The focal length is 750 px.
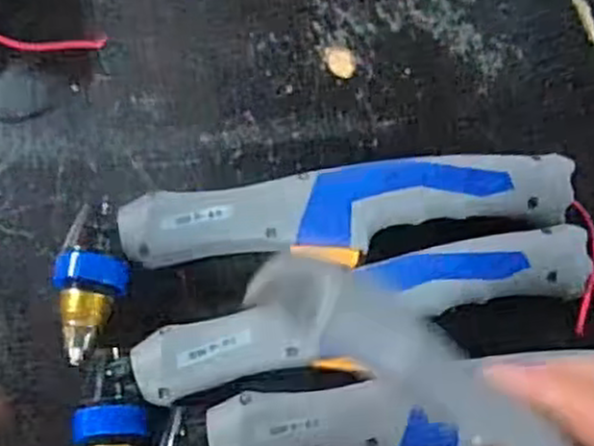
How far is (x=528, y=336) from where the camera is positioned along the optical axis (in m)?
0.392

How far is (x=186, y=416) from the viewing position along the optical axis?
353 mm

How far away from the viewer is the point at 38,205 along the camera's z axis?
16.63 inches

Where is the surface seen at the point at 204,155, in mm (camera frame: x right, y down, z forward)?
(-51, -37, 427)

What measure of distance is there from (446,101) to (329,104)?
6.6 cm

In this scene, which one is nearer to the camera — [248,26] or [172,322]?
[172,322]

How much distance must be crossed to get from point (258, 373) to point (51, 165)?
17.3 cm

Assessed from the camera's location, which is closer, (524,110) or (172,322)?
(172,322)

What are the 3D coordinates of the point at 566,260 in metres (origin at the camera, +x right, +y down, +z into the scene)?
(0.132, 0.019, 0.368)

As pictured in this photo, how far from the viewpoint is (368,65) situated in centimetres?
44.6

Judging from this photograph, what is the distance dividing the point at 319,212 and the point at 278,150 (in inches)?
2.38

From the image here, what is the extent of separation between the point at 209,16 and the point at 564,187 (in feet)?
0.742

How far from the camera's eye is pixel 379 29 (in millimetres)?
455

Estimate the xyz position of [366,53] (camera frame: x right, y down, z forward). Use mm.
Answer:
(40, -97, 449)

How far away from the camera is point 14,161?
434 mm

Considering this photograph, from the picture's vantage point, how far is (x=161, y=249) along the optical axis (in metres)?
0.378

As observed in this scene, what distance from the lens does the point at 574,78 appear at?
0.441 meters

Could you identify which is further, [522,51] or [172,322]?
[522,51]

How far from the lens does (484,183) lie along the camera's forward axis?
384mm

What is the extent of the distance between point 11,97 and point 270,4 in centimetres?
16.0
